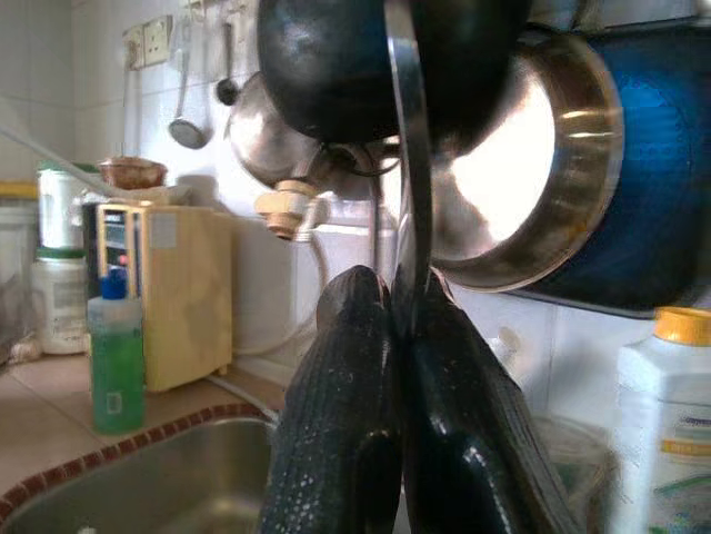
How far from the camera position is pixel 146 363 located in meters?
0.63

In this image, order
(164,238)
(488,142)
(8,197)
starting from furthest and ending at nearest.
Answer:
(8,197), (164,238), (488,142)

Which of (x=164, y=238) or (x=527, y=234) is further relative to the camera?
(x=164, y=238)

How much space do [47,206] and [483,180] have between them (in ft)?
2.48

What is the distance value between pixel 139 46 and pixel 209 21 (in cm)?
21.8

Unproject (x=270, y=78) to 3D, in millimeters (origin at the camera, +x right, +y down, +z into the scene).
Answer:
(-89, -192, 465)

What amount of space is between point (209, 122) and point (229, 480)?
0.58 meters

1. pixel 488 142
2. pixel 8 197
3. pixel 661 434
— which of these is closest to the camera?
pixel 661 434

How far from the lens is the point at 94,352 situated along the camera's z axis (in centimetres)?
55.7

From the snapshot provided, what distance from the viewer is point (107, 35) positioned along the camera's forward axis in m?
0.94

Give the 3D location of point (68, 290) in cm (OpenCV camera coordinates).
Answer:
(-52.2, 5.1, 80.7)

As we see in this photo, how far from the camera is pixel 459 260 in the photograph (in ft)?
1.53

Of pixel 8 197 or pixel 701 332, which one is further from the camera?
pixel 8 197

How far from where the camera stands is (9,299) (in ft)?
2.68

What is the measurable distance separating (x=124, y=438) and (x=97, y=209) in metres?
0.34

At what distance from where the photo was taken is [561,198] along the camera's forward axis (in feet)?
1.29

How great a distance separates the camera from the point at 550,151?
15.23 inches

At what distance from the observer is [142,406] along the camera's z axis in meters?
0.59

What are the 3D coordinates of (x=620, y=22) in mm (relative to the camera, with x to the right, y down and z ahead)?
(254, -231, 428)

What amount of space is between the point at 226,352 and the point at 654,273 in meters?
0.62

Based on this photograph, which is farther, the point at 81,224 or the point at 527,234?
the point at 81,224

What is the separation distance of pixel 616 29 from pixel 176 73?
0.71 metres

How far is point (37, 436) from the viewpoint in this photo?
21.93 inches
